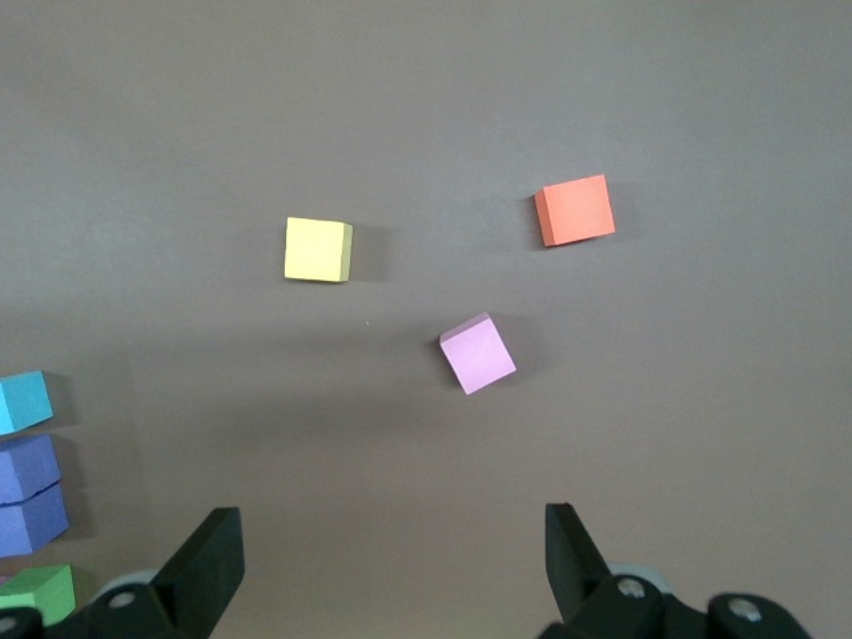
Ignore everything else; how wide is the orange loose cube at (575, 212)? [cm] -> 7.3 centimetres
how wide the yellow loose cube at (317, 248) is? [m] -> 0.067 metres
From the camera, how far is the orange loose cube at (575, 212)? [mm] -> 514 millimetres
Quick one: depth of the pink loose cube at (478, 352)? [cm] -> 53.7 centimetres
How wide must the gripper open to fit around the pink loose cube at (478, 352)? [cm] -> 6.1 centimetres
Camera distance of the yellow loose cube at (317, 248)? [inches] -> 20.9 inches
